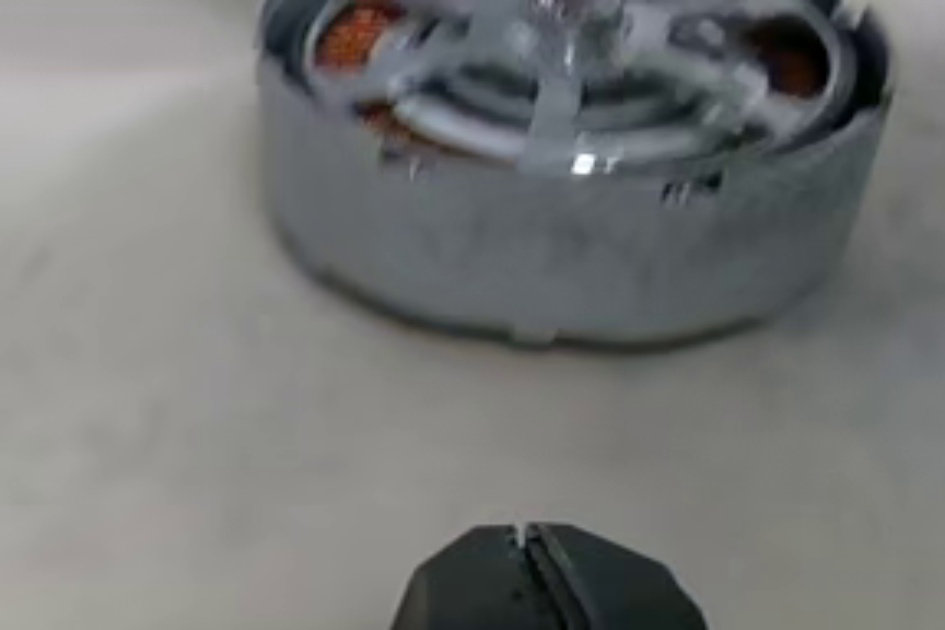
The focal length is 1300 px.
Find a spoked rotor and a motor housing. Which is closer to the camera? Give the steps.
Spoked rotor: pixel (575, 34), depth ≈ 19.0 cm
Motor housing: pixel (546, 254), depth ≈ 16.6 cm
Comparison: 16.6 < 19.0
Closer to the camera: motor housing
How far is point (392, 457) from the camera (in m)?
0.17
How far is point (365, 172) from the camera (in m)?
0.17
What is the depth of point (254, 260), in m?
0.19
